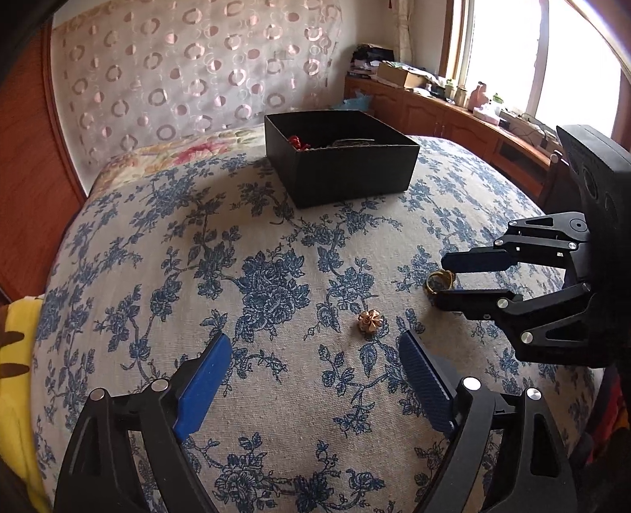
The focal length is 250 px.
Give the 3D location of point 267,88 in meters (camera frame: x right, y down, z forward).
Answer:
(-0.395, -1.388, 1.647)

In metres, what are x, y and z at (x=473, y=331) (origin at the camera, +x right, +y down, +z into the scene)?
(0.111, 0.051, 0.140)

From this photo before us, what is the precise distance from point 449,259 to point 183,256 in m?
0.206

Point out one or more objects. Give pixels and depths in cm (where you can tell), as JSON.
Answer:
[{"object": "black open box", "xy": [340, 157], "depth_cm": 19.0}, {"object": "yellow cloth", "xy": [14, 376]}, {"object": "circle-patterned curtain", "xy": [189, 70]}, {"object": "bedcover", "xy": [257, 277], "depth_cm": 16.5}, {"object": "cluttered wooden cabinet", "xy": [456, 114], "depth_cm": 108.3}]

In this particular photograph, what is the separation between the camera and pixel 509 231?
0.487ft

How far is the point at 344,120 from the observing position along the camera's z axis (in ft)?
0.940

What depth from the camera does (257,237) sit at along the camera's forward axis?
0.627 ft

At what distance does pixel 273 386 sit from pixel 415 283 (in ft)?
0.389

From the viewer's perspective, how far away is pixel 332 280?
16.6 centimetres

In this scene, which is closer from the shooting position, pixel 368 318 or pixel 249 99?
pixel 368 318

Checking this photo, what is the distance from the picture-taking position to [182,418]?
0.183ft

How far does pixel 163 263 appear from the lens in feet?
0.553

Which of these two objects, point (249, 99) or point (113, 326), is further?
point (249, 99)

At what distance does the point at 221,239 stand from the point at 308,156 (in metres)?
0.096

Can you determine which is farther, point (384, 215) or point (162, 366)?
point (384, 215)

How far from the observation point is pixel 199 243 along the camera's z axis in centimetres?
18.5

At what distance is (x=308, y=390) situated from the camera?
0.379ft

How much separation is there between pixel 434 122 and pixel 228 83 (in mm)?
1533
